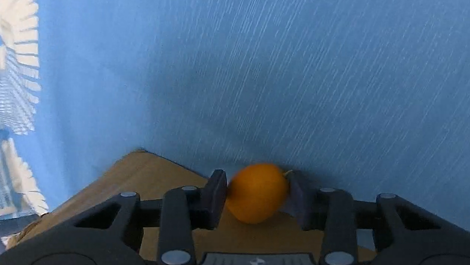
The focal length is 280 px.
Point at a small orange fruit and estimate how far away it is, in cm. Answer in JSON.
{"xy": [258, 191], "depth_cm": 12.5}
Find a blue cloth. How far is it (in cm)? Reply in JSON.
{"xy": [341, 27], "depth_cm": 10.9}
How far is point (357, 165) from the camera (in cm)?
12.5
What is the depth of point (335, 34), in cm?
11.1
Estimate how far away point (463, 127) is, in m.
0.102
